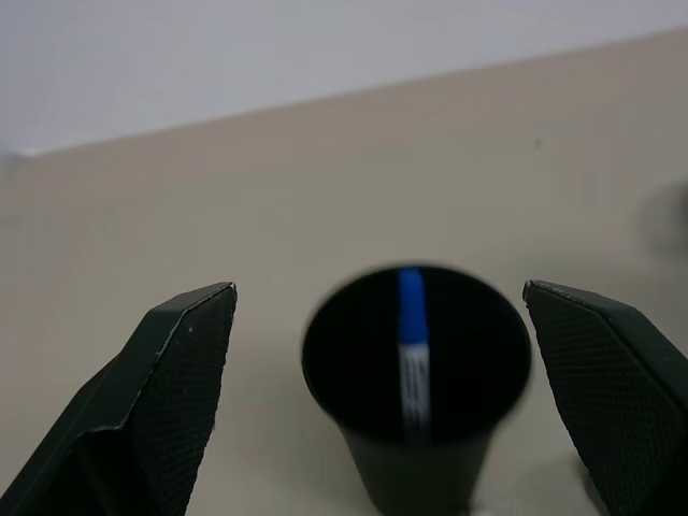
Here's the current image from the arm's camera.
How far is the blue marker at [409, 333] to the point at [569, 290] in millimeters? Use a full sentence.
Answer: A straight line from the blue marker at [409, 333] to the point at [569, 290] would be 82mm long.
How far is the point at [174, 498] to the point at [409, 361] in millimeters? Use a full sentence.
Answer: A straight line from the point at [174, 498] to the point at [409, 361] would be 114mm long.
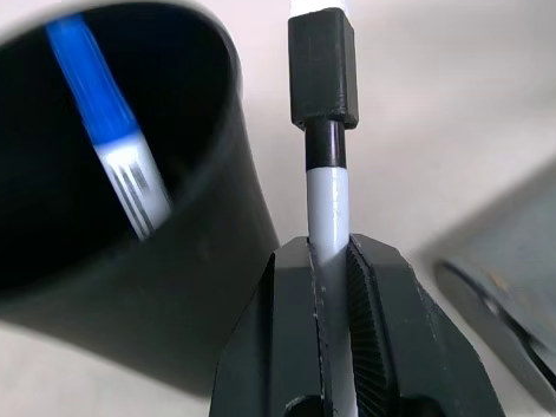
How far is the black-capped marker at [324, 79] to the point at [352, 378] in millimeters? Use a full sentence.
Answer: A straight line from the black-capped marker at [324, 79] to the point at [352, 378] would be 66mm long.
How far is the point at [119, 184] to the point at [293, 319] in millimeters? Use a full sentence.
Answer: A straight line from the point at [119, 184] to the point at [293, 319] would be 78mm long.
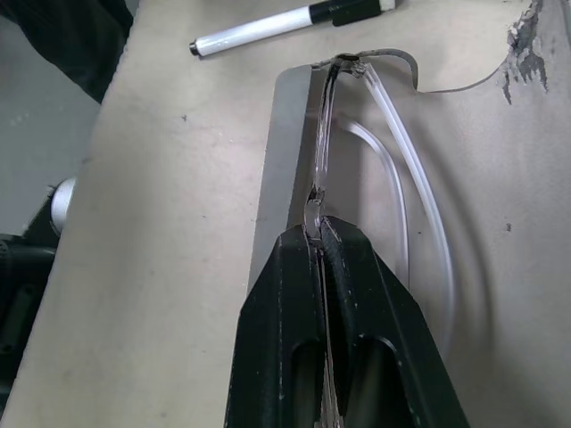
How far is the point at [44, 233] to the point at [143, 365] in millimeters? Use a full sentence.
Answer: A straight line from the point at [44, 233] to the point at [143, 365] would be 265mm long.
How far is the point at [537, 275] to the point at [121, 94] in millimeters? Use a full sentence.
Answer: A straight line from the point at [537, 275] to the point at [121, 94] would be 228mm long.
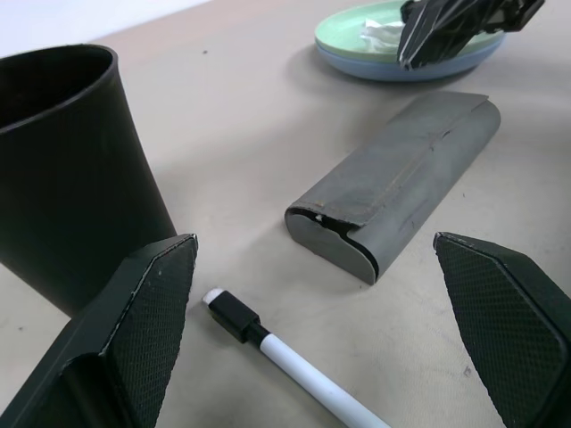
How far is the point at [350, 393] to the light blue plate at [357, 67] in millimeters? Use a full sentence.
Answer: A straight line from the point at [350, 393] to the light blue plate at [357, 67] would be 278mm long.
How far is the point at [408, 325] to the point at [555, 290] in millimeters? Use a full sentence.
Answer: A straight line from the point at [408, 325] to the point at [555, 290] would be 103mm long.
